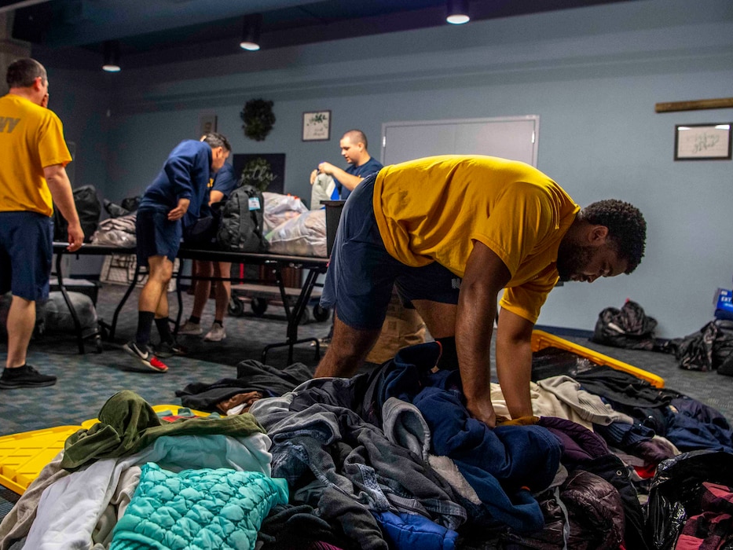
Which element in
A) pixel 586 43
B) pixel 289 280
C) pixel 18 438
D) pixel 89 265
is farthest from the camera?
pixel 89 265

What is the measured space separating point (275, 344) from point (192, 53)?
6.77 meters

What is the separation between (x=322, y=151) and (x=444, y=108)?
167cm

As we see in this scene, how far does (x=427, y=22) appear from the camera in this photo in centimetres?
753

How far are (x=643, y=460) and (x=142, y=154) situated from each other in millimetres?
9021

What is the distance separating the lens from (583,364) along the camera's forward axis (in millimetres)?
3373

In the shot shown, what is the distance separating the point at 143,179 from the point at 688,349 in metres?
7.83

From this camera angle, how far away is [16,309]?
10.0ft

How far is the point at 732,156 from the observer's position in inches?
237

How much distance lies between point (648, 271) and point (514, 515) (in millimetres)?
5503

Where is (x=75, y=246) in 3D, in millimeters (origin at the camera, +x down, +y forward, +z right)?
(-157, 3495, -1597)

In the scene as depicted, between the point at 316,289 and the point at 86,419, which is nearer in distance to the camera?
the point at 86,419

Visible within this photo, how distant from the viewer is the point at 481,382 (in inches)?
66.9

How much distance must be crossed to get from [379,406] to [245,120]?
7.48 metres

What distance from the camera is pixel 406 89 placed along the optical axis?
7562mm

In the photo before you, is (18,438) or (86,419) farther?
(86,419)

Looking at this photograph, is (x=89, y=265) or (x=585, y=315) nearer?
(x=585, y=315)

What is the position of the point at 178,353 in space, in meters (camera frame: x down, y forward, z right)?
(0.53, 4.33, -1.27)

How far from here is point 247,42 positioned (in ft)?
24.6

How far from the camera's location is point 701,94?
6144 millimetres

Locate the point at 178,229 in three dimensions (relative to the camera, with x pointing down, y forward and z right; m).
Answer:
(-0.30, 4.23, -1.24)

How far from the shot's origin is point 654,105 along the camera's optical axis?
6.32m

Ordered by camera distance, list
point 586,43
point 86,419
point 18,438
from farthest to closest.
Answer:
point 586,43 → point 86,419 → point 18,438
